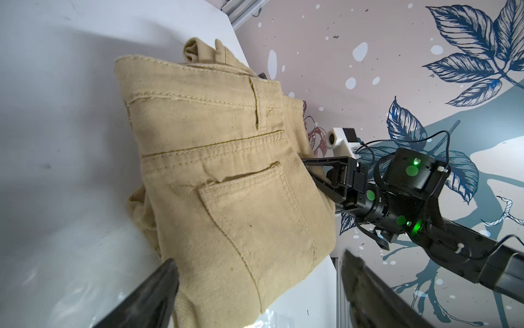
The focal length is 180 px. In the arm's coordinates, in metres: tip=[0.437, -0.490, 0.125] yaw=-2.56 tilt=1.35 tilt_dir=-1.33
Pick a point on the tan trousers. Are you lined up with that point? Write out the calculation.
Tan trousers: pixel (226, 181)
Where the gripper would land, going straight down: (205, 274)
Gap right in the picture ≈ 0.001 m
Gap up in the picture ≈ 0.062 m
Picture right, in the arm's axes = (cos(yaw), sin(yaw)) = (cos(-2.56), sin(-2.56)) = (-0.836, -0.549)
Picture up, in the arm's axes = (-sin(yaw), cos(yaw)) = (0.549, -0.836)
Move = gap right * picture right + gap up * picture up = 0.001 * (-0.836, -0.549) + 0.062 * (0.549, -0.836) = (0.033, -0.052) m
Goal = tip + move = (0.437, -0.490) + (0.033, -0.052) = (0.470, -0.542) m
Length of the move = sqrt(0.033^2 + (-0.052)^2) = 0.062 m
Lined up (within 0.02 m)? 0.062 >= 0.02, so no
